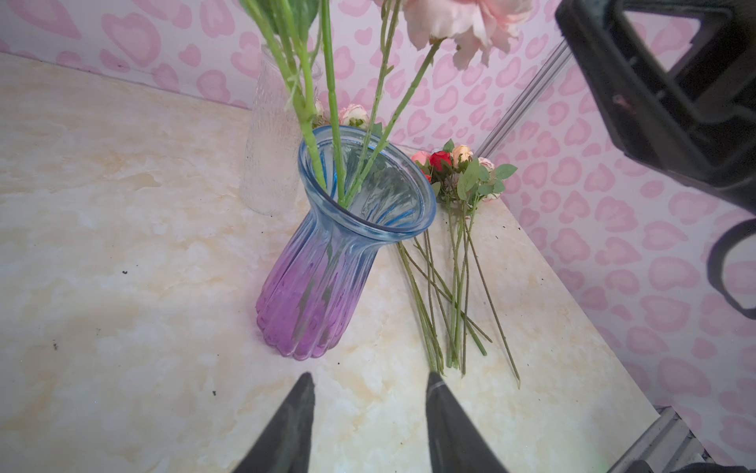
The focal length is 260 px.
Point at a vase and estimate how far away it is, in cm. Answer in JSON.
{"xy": [313, 284], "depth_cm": 22.1}
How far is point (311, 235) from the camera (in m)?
0.205
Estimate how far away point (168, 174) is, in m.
0.374
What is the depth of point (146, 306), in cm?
27.1
